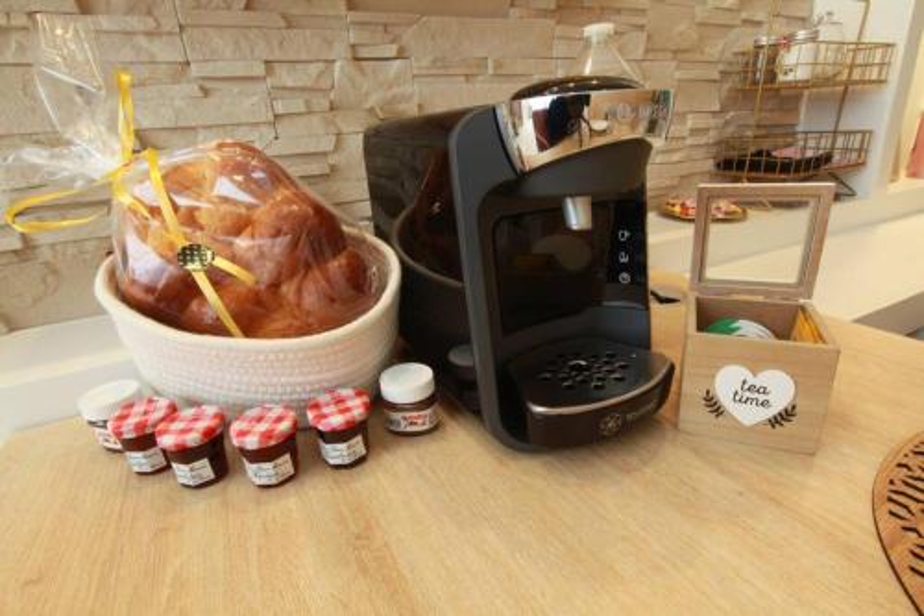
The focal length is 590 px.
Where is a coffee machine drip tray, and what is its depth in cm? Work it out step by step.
Position in the image: (586, 389)
Endpoints: (520, 396), (669, 378)
Size in pixels = sqrt((669 - 520)^2 + (396 - 378)^2) = 150 px
Physical size: about 11.4 cm
Depth = focal length * physical size / size in pixels = 590 * 11.4 / 150 = 44.8 cm
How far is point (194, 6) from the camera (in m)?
0.598
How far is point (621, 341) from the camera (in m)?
0.515
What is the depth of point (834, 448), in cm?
44.6
